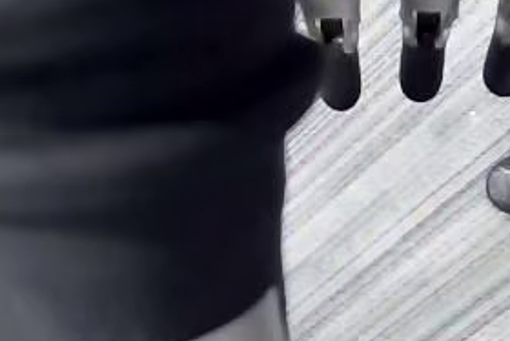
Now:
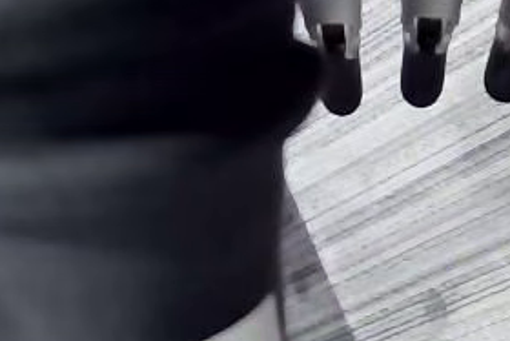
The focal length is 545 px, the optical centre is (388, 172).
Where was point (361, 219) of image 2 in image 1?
[320, 320]
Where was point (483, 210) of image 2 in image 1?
[435, 287]
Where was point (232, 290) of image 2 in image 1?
on the gripper
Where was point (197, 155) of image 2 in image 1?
on the gripper
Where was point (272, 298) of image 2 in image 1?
on the gripper
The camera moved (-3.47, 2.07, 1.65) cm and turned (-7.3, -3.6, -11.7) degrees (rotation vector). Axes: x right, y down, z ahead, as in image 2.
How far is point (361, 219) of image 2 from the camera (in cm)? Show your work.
Match in image 1: (320, 320)
Lens distortion: small
With the camera's turn undone = (320, 320) rotated by (7.3, 3.6, 11.7) degrees = (335, 234)
Disparity in x = 335 − 361 = -26 px
Pixels from centre = 335 − 388 = -53 px
Depth = (focal length × move right − pixels from centre × move ahead) ÷ disparity = (545 × (-3.47) − (-53) × 1.65) ÷ (-26) = (-1891.15 − (-87.45)) ÷ (-26) = -1803.7 ÷ (-26) = 69.4 cm
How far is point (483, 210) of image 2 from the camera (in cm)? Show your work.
Match in image 1: (435, 287)
Lens distortion: small
With the camera's turn undone = (435, 287) rotated by (7.3, 3.6, 11.7) degrees = (451, 227)
Disparity in x = 451 − 483 = -32 px
Pixels from centre = 451 − 388 = 63 px
Depth = (focal length × move right − pixels from centre × move ahead) ÷ disparity = (545 × (-3.47) − 63 × 1.65) ÷ (-32) = (-1891.15 − 103.95) ÷ (-32) = -1995.1 ÷ (-32) = 62.3 cm
